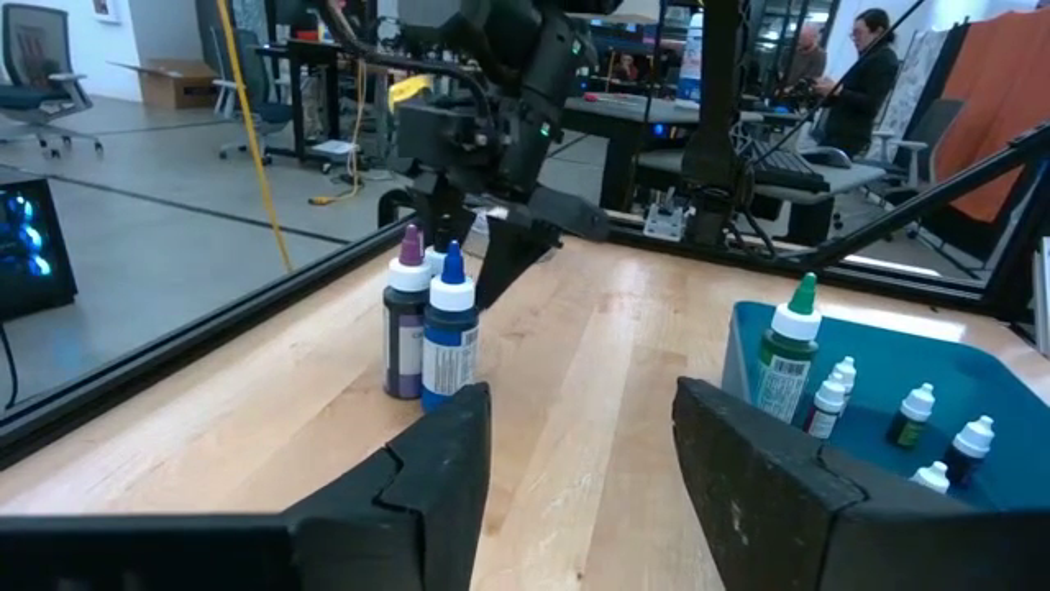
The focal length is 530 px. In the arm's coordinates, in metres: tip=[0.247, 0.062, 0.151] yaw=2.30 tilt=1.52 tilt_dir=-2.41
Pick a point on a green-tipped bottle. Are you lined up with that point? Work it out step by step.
Green-tipped bottle: at (793, 355)
Going straight down, the gripper lands: below the image
Error right in the image ~ 0.162 m
Error up in the image ~ 0.196 m
Image right, in the arm's axes = (cos(yaw), sin(yaw)) = (cos(2.30), sin(2.30)) = (-0.666, 0.746)
Image up, in the arm's axes = (-sin(yaw), cos(yaw)) = (-0.746, -0.666)
Move = error right * image right + error up * image up = 0.162 * (-0.666, 0.746) + 0.196 * (-0.746, -0.666) = (-0.254, -0.010) m
Goal = tip + move = (0.247, 0.062) + (-0.254, -0.010) = (-0.007, 0.052) m
Length of the move = sqrt((-0.254)**2 + (-0.010)**2) = 0.254 m
Lined up (within 0.02 m)? 0.254 >= 0.02, so no
